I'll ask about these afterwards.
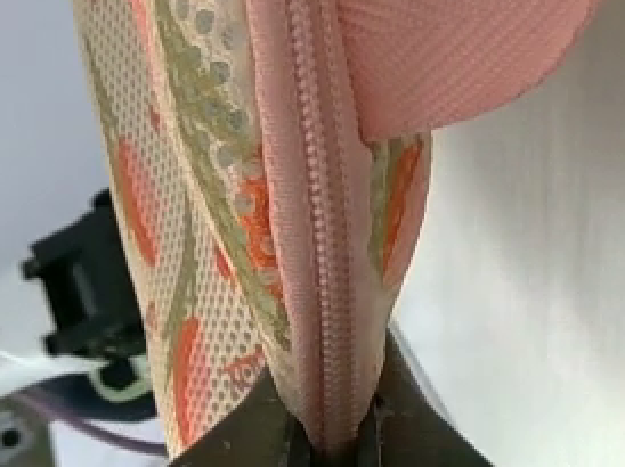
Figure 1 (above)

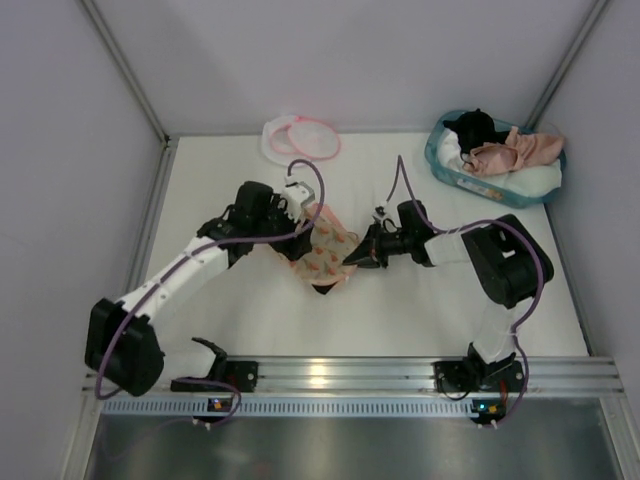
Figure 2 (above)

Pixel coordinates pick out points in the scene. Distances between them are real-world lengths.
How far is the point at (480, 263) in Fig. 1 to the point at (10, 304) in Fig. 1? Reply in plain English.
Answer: Around 327 mm.
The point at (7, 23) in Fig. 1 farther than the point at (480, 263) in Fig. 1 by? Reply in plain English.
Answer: The point at (7, 23) in Fig. 1 sits 467 mm further back.
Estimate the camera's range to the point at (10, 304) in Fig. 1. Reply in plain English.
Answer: Depth: 505 mm.
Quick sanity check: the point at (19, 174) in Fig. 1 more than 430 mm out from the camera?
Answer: yes
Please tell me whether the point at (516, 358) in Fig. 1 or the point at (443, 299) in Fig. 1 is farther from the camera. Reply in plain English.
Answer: That's the point at (443, 299) in Fig. 1.
